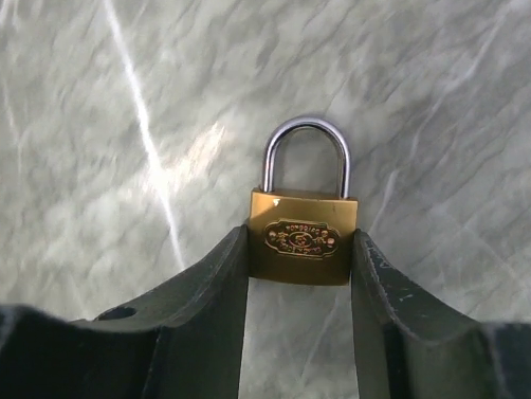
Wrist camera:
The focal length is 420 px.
Report the longest visible dimension of the brass padlock located at (x=303, y=231). (in m) Number only.

0.058

narrower than 0.08 metres, the brass padlock located at (x=303, y=231)? Reply YES or NO.

YES

Can you tell how far the brass padlock located at (x=303, y=231) is from the camera (m)? Number only.

0.142

